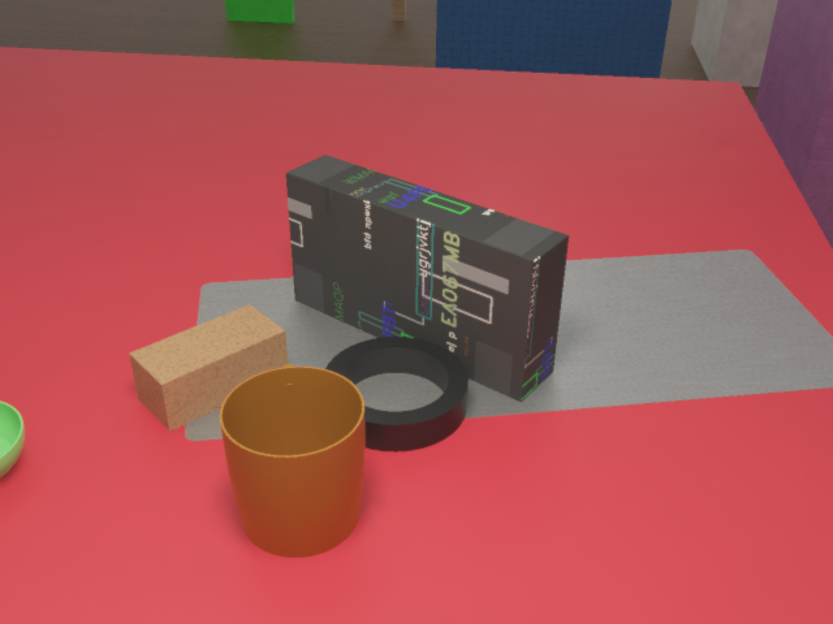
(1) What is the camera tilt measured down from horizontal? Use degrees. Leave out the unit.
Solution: 33
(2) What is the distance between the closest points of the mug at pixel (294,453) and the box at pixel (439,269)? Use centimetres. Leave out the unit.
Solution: 13
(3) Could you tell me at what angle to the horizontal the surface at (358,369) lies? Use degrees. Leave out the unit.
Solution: 90
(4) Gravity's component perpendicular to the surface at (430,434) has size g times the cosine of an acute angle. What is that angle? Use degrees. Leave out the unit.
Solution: 90
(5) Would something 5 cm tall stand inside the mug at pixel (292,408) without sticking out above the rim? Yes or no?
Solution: yes
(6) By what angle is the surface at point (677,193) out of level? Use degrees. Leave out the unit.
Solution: 0
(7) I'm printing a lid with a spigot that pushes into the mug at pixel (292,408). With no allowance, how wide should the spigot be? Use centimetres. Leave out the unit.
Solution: 8
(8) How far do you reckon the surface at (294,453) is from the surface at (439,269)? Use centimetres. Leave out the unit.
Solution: 17
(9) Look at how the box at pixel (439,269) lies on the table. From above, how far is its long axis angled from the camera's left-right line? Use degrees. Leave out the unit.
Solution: 37
